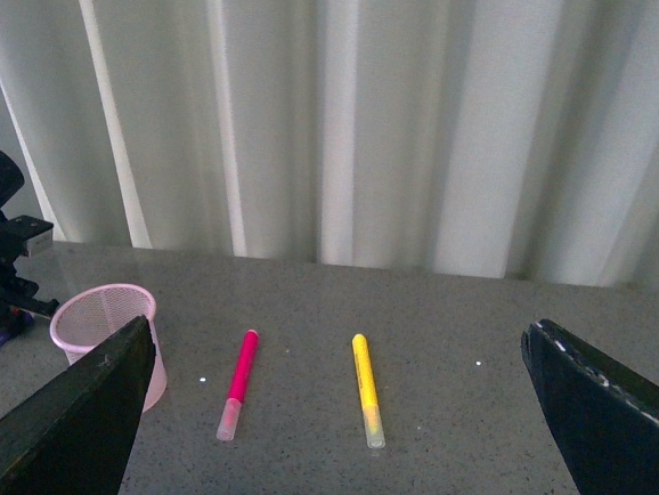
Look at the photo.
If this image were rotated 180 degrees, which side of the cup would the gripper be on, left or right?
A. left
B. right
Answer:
A
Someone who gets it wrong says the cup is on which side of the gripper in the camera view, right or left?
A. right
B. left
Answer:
A
